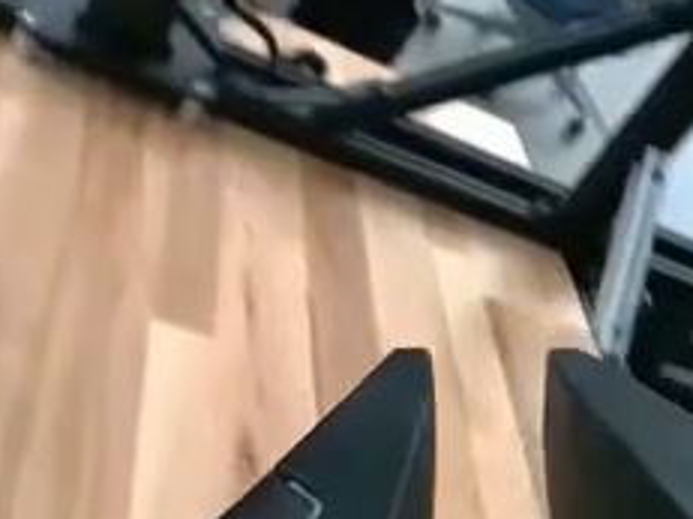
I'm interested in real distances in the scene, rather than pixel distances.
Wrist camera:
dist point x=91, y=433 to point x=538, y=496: 24 cm
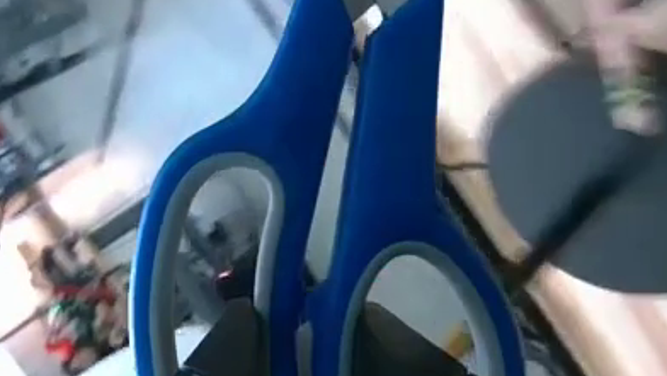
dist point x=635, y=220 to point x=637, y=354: 15 cm
